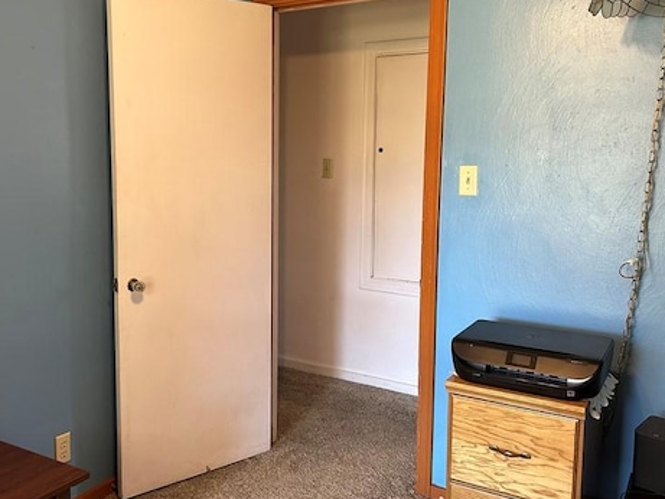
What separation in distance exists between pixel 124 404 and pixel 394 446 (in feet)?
4.14

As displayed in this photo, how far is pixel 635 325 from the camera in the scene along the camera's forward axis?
2.23 metres

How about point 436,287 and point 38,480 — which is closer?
point 38,480

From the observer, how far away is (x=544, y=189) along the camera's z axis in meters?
2.31

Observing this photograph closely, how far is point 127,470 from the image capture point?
2.48m

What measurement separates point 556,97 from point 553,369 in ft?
2.96

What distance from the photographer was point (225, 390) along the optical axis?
2775mm

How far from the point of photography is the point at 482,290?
2466 mm

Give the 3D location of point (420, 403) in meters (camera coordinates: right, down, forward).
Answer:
(0.33, 0.59, 2.62)

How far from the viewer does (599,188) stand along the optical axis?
2.24 meters

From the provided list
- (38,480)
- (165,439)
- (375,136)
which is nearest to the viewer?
(38,480)

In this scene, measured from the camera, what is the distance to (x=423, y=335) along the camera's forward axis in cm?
259

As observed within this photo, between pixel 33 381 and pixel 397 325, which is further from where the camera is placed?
pixel 397 325

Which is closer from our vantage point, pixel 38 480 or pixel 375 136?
pixel 38 480

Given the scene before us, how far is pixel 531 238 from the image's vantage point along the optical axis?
2.36 m

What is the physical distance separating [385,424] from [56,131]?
2.05 metres

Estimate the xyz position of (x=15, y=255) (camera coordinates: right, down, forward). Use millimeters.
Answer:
(-1029, 22, 2118)

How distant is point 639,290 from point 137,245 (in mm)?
1694

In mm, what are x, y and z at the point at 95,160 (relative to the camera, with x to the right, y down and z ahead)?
(-854, -320, 2372)

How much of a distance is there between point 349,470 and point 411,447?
0.36m

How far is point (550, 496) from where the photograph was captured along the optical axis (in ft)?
6.36

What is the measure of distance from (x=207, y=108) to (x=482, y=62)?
1018 mm

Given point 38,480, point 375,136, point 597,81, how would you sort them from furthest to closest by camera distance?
point 375,136, point 597,81, point 38,480
